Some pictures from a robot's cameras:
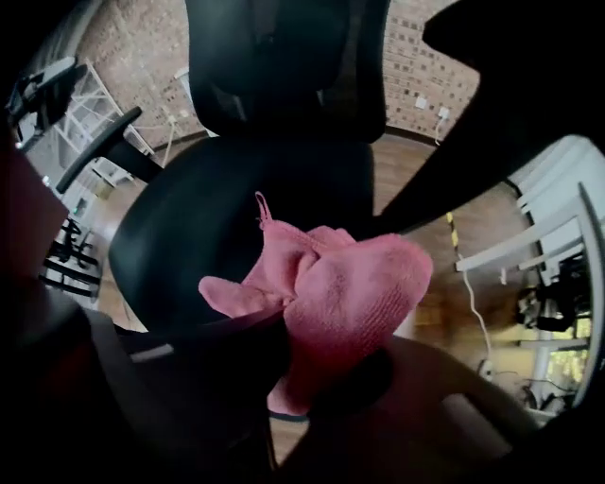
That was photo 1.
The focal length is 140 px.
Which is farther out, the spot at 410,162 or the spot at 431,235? the spot at 410,162
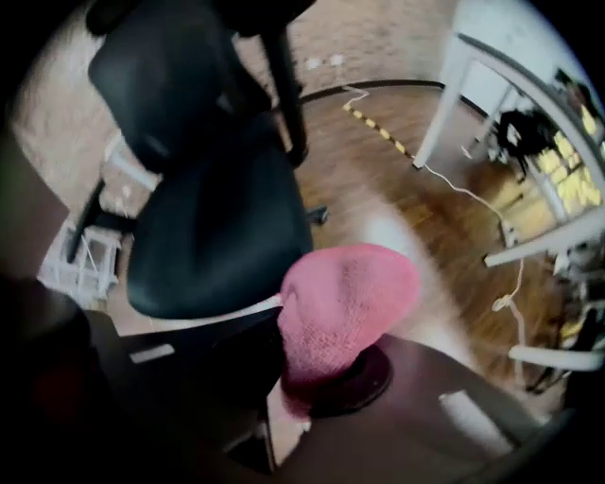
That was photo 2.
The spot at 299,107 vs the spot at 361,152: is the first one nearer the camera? yes
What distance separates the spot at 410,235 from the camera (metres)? 0.56 metres
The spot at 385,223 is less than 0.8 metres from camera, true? yes
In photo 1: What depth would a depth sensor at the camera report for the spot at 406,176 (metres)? 0.80 metres
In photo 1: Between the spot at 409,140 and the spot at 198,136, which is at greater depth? the spot at 198,136
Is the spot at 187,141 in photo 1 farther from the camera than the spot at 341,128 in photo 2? yes
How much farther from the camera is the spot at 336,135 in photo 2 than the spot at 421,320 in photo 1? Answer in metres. 0.39 metres
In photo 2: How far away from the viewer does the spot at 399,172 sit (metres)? 0.67 metres
